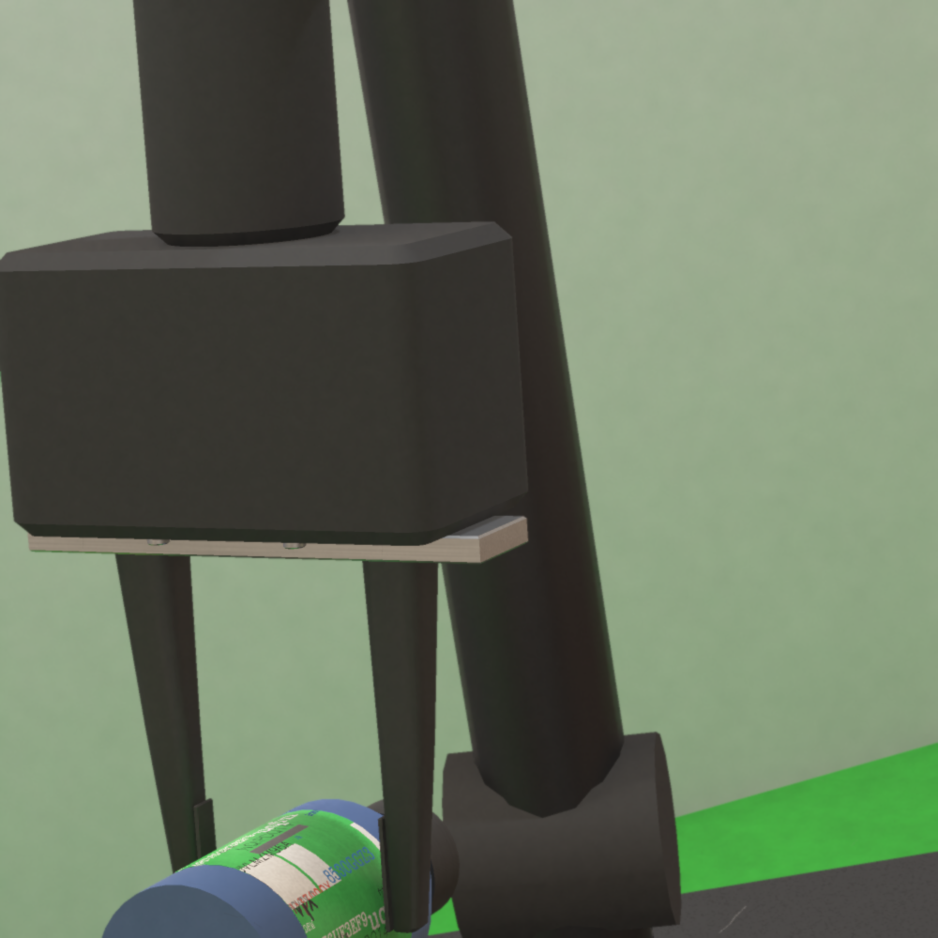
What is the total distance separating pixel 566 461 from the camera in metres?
1.165

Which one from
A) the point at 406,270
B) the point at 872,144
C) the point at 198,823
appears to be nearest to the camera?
the point at 406,270

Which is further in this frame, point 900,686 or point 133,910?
point 900,686

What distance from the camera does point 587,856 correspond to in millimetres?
1192

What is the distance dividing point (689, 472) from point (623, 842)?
84.27 inches

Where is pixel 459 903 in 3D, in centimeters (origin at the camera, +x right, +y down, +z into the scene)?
(-0.4, 16.2, 120.2)

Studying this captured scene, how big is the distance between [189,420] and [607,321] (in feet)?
8.442

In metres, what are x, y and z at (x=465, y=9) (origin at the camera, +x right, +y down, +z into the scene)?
(-0.001, -0.157, 1.105)

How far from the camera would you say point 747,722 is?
3412mm

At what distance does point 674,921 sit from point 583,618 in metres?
0.123

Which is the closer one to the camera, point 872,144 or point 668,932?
point 668,932

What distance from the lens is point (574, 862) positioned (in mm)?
1193

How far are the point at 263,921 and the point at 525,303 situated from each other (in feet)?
1.610

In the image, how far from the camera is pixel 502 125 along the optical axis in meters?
1.121

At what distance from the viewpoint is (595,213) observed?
10.552ft

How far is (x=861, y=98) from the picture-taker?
327.9 centimetres

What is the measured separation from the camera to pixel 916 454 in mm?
3399
